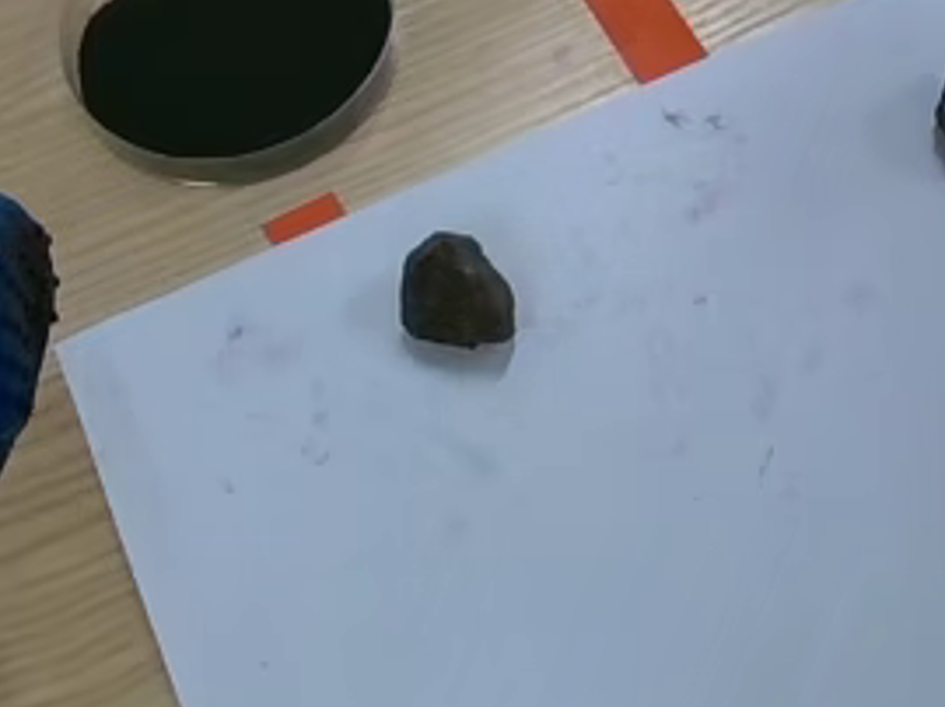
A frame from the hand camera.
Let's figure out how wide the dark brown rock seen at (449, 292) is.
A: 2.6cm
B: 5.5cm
A
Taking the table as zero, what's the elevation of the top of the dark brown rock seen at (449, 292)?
2.1cm
